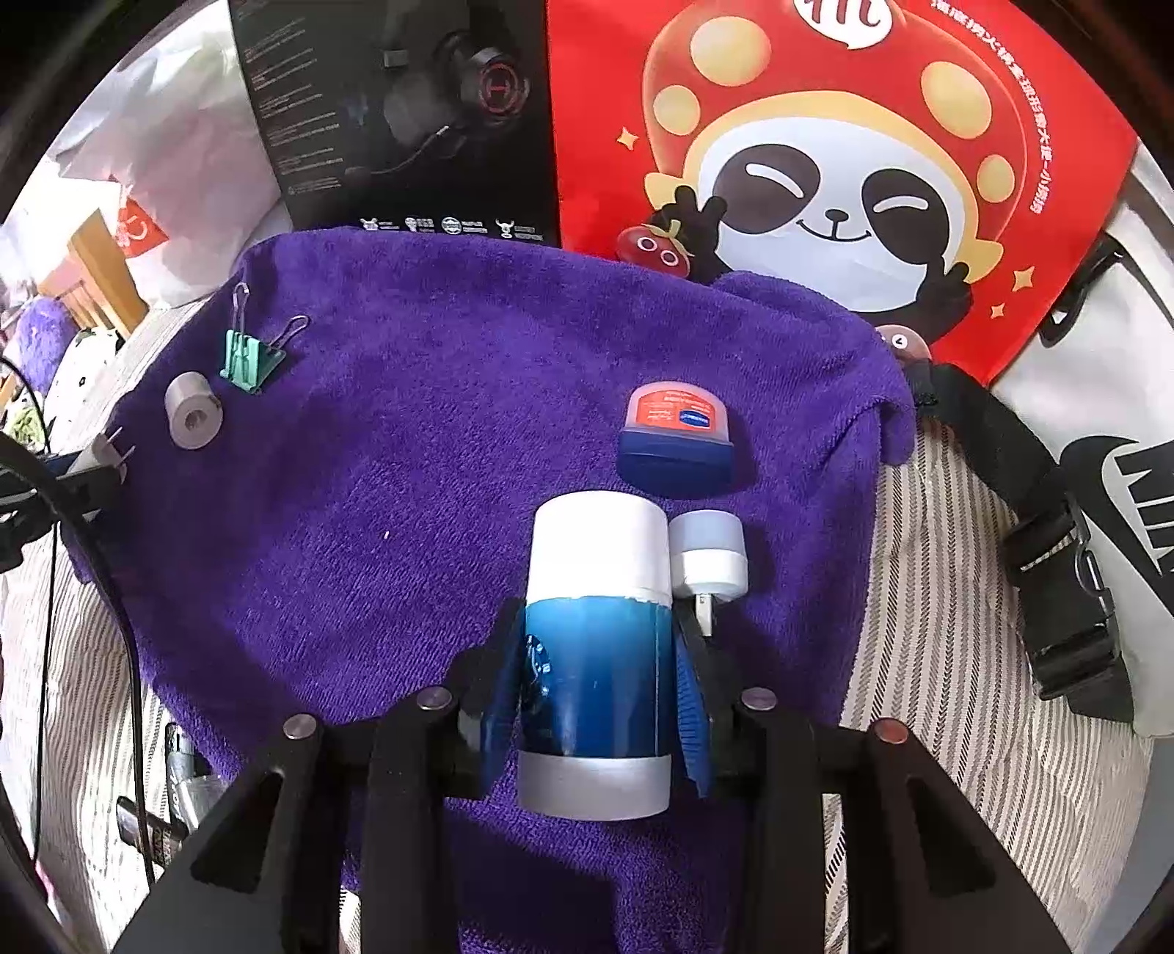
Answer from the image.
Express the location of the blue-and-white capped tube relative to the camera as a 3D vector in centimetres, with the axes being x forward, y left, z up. (9.2, -0.1, -3.0)
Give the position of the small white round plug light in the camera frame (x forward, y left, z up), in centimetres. (11.3, -2.9, -1.6)
